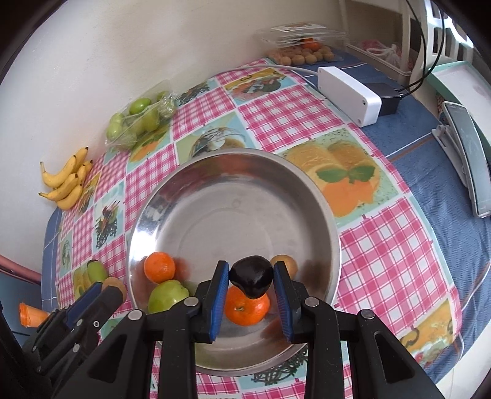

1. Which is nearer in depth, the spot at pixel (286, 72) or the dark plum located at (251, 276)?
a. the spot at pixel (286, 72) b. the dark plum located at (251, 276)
b
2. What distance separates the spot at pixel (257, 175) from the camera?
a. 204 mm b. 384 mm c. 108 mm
a
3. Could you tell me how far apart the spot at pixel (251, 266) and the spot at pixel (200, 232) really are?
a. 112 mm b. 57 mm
a
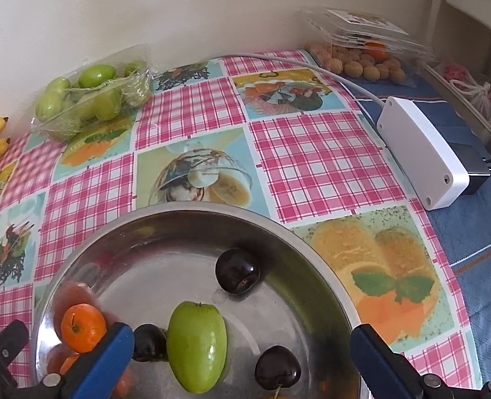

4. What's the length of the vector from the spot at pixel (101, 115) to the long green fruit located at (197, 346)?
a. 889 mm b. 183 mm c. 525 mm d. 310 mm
d
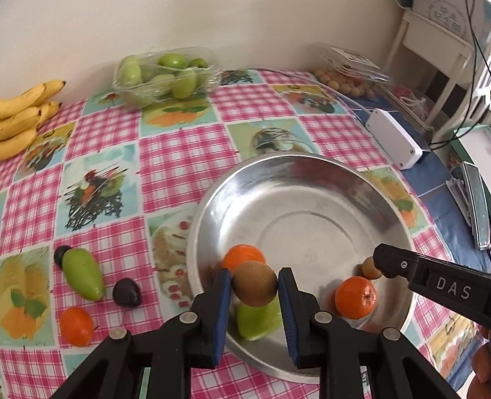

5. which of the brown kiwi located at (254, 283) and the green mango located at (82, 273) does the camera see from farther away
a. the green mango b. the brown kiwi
a
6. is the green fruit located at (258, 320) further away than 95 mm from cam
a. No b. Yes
b
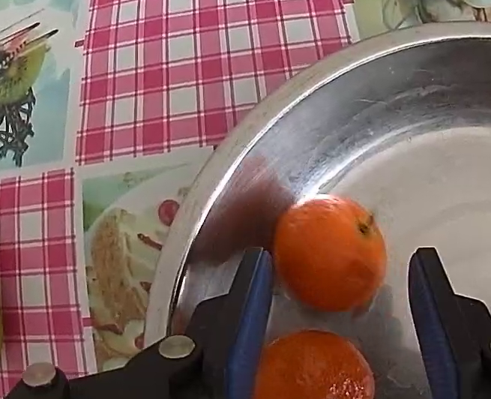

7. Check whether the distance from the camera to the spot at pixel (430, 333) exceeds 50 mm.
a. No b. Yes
b
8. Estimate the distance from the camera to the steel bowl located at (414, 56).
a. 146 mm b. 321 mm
a
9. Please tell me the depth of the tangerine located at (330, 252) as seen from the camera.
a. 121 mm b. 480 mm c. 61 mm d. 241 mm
a
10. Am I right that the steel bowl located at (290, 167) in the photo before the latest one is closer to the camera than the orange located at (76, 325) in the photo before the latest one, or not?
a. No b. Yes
a
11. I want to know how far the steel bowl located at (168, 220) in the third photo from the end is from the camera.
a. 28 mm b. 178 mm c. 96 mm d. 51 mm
b
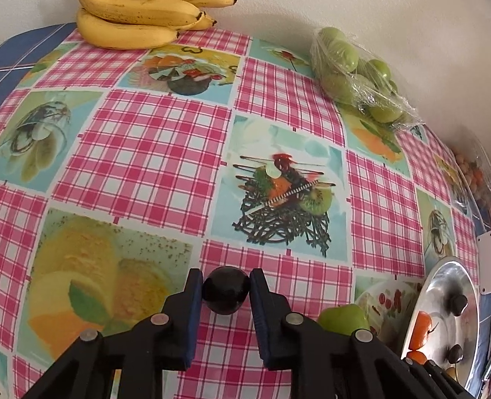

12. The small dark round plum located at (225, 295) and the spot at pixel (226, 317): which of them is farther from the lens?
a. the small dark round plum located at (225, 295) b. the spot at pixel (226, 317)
b
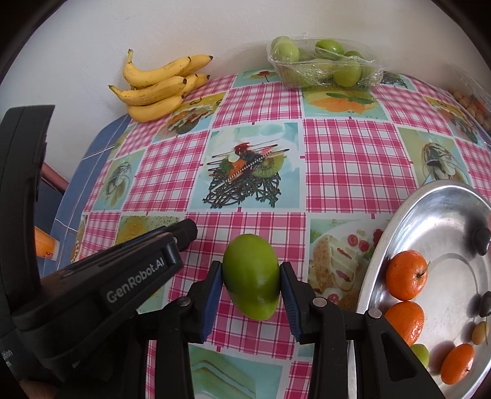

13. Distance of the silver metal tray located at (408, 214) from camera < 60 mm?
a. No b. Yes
a
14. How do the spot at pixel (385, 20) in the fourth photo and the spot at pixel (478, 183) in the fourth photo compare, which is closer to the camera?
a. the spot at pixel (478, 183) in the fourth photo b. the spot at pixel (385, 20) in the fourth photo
a
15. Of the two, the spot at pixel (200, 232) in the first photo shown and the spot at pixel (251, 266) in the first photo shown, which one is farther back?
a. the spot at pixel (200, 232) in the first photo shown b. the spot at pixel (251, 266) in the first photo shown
a
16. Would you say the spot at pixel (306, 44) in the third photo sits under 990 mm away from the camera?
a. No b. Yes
b
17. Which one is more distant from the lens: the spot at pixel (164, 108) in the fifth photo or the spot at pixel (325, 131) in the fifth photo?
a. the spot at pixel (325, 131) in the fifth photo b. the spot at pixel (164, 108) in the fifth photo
a
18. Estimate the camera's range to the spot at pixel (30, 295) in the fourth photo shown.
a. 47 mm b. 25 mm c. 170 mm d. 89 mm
c
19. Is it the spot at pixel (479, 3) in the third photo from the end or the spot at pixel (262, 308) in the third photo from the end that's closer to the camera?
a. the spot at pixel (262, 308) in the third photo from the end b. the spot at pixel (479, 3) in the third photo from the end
a
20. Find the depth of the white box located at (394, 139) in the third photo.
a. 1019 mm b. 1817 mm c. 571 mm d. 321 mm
d
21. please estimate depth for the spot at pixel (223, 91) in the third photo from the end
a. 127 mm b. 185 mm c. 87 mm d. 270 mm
b
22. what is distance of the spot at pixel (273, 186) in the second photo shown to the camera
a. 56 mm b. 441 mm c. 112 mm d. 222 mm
d
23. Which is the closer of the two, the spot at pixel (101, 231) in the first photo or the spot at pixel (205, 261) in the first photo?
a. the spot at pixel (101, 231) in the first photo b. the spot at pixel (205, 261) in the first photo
b
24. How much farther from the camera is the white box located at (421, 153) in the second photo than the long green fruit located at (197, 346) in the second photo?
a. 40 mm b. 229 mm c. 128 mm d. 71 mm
d
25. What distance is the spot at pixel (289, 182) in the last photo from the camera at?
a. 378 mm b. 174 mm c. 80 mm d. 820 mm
b
